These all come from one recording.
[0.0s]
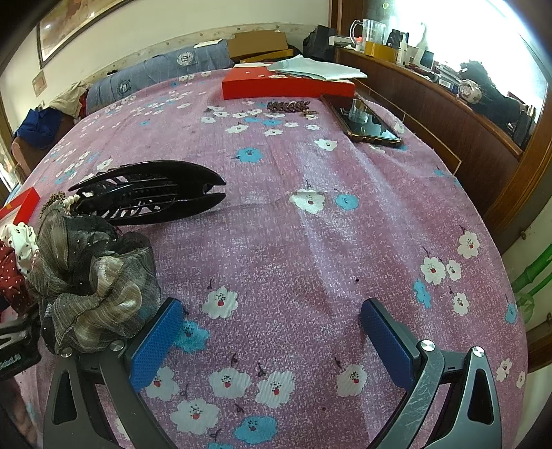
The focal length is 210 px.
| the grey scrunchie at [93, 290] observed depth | 6.8 cm |
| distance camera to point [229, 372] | 9.2 cm |
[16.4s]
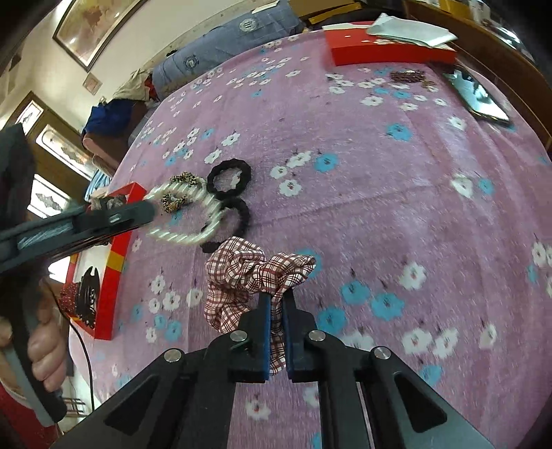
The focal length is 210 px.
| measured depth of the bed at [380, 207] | 15.1 cm |
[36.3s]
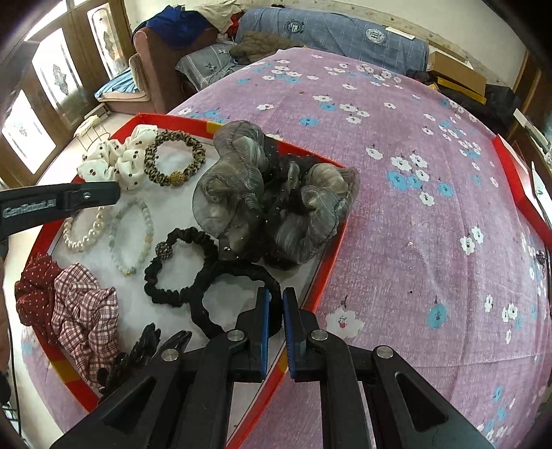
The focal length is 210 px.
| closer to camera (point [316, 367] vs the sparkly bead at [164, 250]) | point [316, 367] |
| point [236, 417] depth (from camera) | 10.2 cm |
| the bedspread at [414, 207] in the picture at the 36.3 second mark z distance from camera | 17.6 cm |
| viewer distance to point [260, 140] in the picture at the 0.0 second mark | 21.2 cm |
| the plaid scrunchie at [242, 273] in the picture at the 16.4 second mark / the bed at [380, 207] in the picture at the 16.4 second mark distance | 11.5 cm |
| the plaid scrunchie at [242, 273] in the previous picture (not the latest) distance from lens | 12.7 cm |
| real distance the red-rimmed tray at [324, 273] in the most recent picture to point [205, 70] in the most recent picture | 155.3 cm |
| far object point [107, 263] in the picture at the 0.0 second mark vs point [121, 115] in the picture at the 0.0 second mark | point [121, 115] in the picture at the 0.0 second mark |
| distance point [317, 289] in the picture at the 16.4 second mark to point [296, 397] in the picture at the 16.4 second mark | 8.4 cm |
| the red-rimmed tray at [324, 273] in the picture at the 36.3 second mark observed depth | 12.6 cm |
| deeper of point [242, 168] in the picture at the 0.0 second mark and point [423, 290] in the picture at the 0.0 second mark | point [242, 168] in the picture at the 0.0 second mark |
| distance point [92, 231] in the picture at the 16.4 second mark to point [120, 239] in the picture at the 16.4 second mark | 21.9 cm |
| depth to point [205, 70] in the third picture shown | 104.9 cm |
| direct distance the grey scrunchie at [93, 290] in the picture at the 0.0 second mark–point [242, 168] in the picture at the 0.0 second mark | 15.4 cm |
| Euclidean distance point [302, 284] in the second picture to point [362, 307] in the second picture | 4.8 cm |
